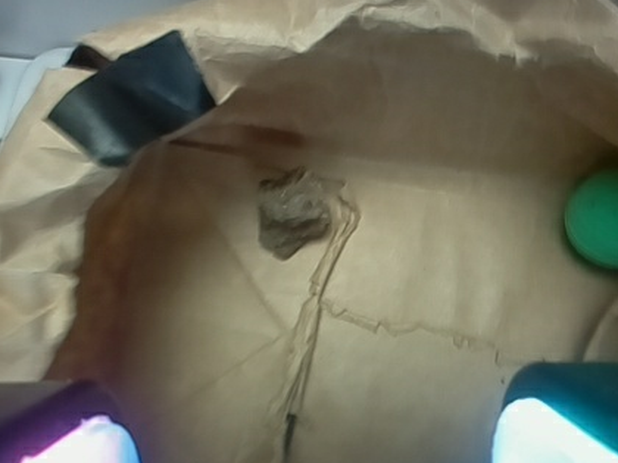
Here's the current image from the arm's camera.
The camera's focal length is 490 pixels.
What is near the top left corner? It is a dark, flat-looking piece of material lying over the paper.
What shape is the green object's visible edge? Rounded, like part of a circle.
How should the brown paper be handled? Handle it gently, since paper can tear easily.
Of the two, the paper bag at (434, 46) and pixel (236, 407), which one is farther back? pixel (236, 407)
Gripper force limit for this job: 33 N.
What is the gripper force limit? 33 N
